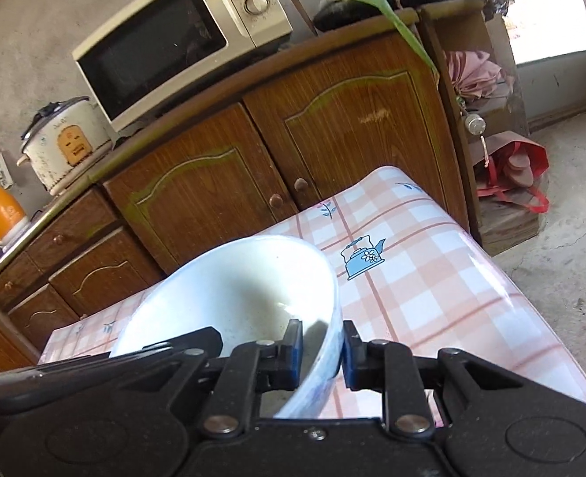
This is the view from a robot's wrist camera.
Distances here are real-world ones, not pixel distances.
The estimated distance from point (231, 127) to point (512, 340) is 22.8 inches.
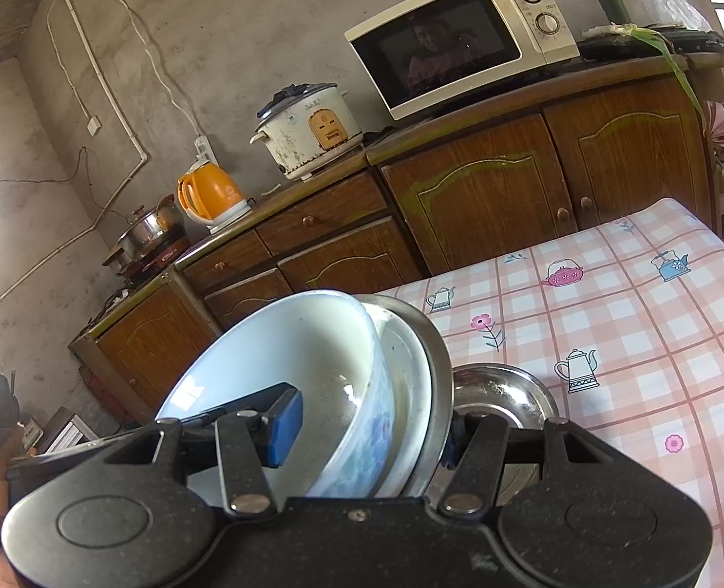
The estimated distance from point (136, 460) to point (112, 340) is 52.8 inches.
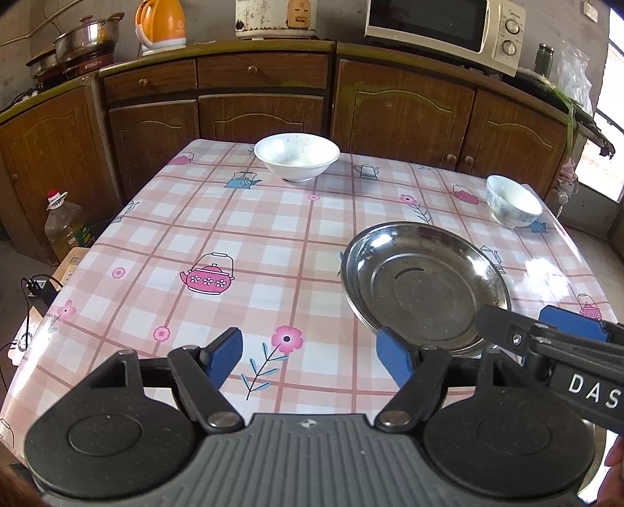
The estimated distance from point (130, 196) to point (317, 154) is 33.2 inches.
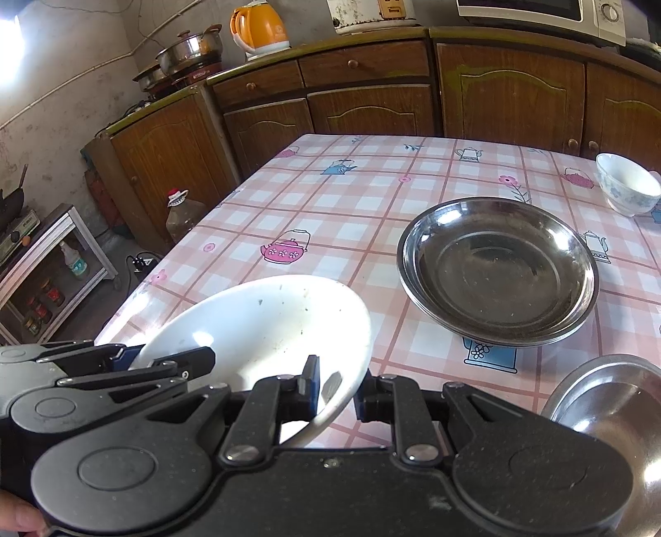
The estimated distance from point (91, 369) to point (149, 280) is 11.8 inches.
